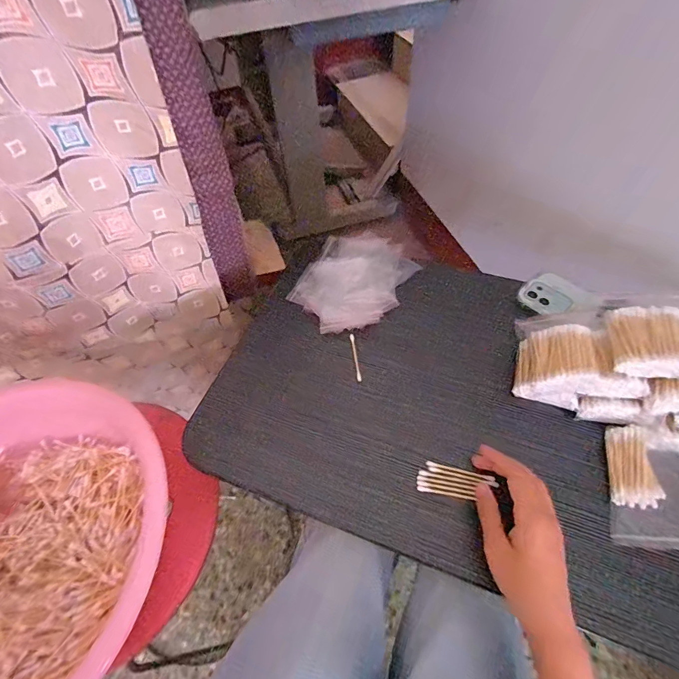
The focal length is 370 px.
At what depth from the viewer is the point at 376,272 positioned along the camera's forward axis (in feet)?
1.777

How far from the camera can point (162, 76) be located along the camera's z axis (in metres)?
0.380

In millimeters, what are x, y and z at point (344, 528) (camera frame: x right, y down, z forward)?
(5, 200, 397)

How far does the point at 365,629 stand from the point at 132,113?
22.51 inches

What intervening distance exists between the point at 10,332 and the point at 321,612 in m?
0.552

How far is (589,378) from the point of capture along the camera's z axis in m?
0.366

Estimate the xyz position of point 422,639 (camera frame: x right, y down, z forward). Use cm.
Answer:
(8.1, 29.4, 36.6)

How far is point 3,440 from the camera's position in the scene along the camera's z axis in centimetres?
45.8

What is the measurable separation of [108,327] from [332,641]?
19.68 inches

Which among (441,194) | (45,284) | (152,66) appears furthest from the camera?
(441,194)

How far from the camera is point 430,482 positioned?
1.255 ft

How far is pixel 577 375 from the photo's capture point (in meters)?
0.369

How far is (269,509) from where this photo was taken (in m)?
0.839

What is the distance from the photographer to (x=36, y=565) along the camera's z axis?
393 millimetres

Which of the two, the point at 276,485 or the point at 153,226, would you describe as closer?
the point at 276,485

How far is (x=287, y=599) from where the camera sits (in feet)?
1.232

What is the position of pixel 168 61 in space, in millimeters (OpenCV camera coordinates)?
(-172, -279, 375)

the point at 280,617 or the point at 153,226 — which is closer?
the point at 280,617

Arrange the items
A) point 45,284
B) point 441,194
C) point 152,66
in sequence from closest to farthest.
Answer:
point 152,66 → point 45,284 → point 441,194

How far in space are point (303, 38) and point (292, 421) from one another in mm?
725

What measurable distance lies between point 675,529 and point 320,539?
32.2 cm

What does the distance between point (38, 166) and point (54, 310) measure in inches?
7.27

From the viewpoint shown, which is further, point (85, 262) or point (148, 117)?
point (85, 262)
